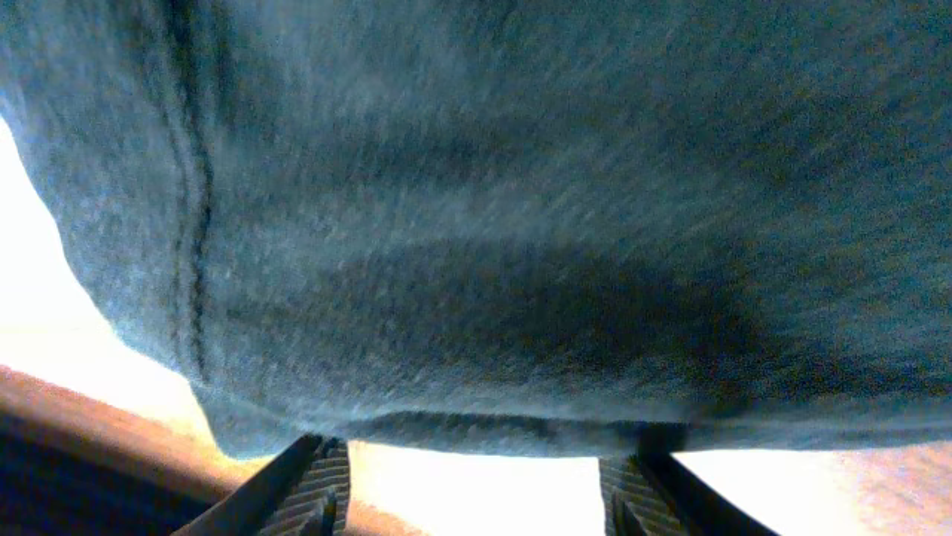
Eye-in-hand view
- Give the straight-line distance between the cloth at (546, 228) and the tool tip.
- 5.5 centimetres
